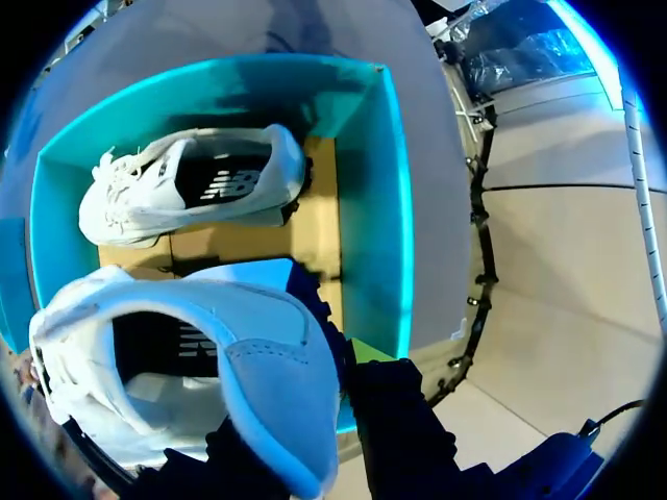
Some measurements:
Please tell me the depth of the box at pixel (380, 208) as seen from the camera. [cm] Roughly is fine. 16 centimetres.
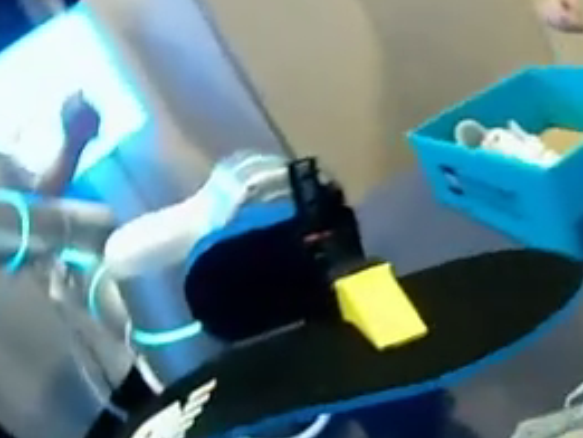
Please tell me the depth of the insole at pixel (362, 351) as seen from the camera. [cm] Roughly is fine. 18 centimetres.
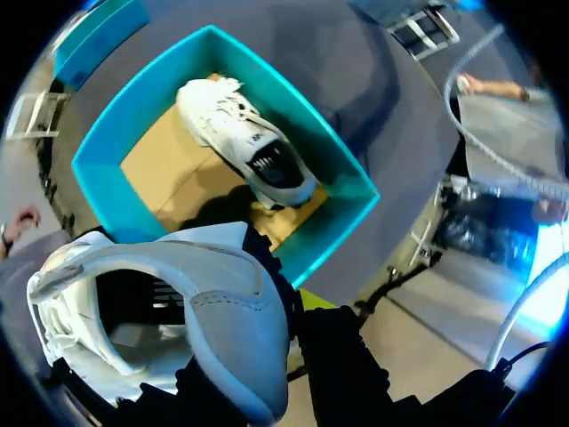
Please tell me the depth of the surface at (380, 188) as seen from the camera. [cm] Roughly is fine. 39 centimetres.
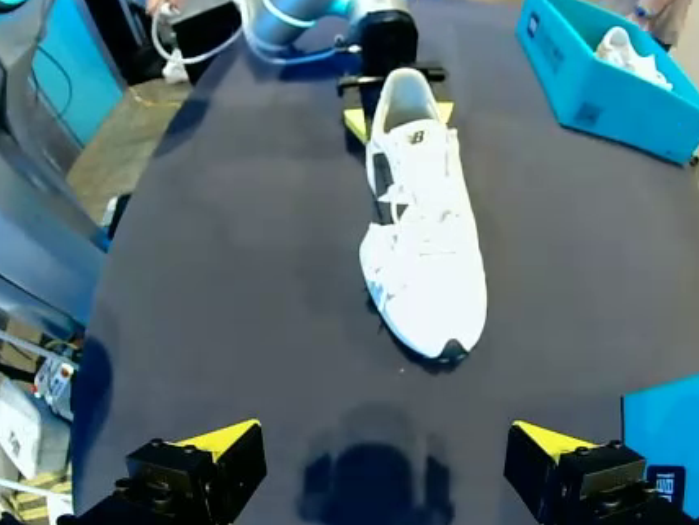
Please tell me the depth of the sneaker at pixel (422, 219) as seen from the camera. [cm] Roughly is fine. 29 centimetres.
